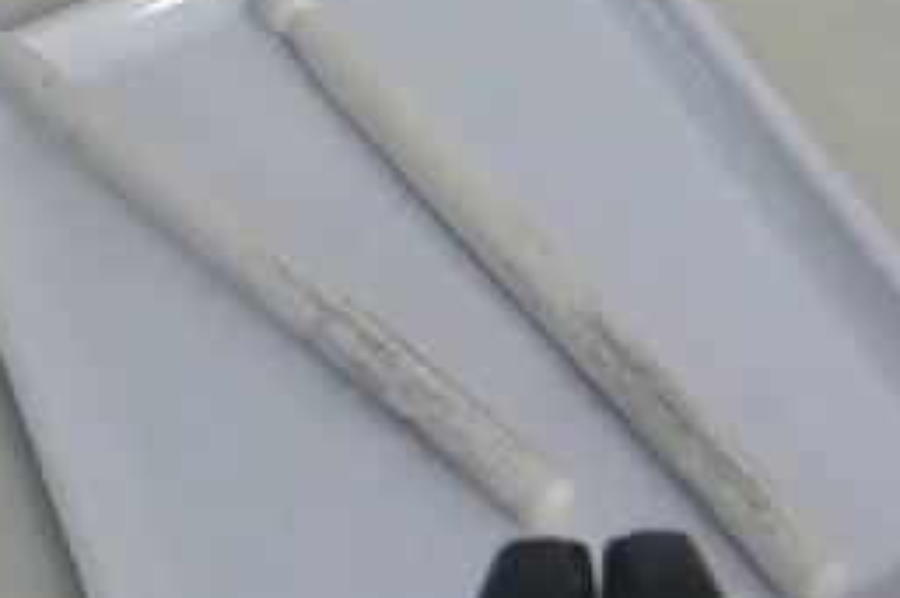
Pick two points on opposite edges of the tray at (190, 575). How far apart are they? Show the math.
Actual size ~ 20.1 cm
Edges: (44, 475), (842, 180)
Apparent size = sqrt((842 - 44)**2 + (475 - 180)**2) = 851 px
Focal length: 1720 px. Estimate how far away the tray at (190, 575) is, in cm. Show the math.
Distance = focal length * actual size / apparent size = 1720 * 20.1 / 851 = 40.6 cm
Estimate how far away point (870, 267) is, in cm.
40.9
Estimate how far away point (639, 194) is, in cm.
43.2
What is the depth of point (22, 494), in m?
0.398
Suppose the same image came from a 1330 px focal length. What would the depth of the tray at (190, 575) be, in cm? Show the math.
Distance = focal length * actual size / apparent size = 1330 * 20.1 / 851 = 31.4 cm
